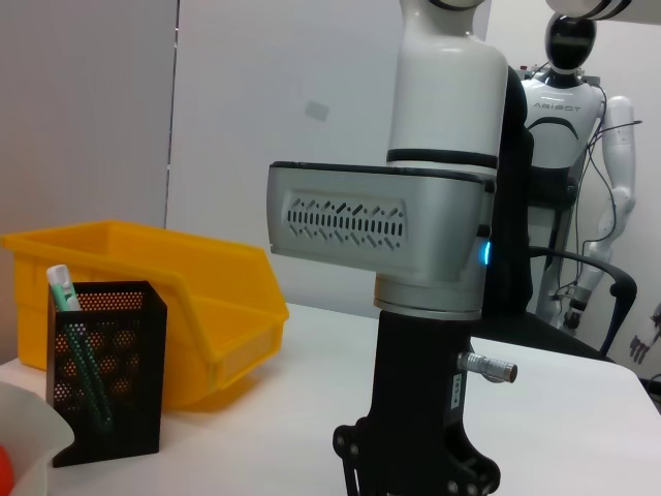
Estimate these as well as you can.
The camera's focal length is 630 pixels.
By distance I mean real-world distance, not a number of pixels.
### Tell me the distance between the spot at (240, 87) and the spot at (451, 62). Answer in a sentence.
A straight line from the spot at (240, 87) to the spot at (451, 62) would be 58.0 centimeters long.

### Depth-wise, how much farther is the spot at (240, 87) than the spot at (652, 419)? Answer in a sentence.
The depth gap between the spot at (652, 419) and the farther spot at (240, 87) is 22.8 centimeters.

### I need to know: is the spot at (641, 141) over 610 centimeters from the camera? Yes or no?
no

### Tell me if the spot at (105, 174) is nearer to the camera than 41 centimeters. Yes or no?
no

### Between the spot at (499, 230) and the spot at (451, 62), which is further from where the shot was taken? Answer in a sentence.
Of the spot at (451, 62) and the spot at (499, 230), the more remote from the camera is the spot at (499, 230).

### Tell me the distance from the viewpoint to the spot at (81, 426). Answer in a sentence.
The z-distance from the camera to the spot at (81, 426) is 42.5 centimeters.

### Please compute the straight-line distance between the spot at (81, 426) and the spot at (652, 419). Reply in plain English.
Straight-line distance, the spot at (81, 426) to the spot at (652, 419): 51.7 centimeters.

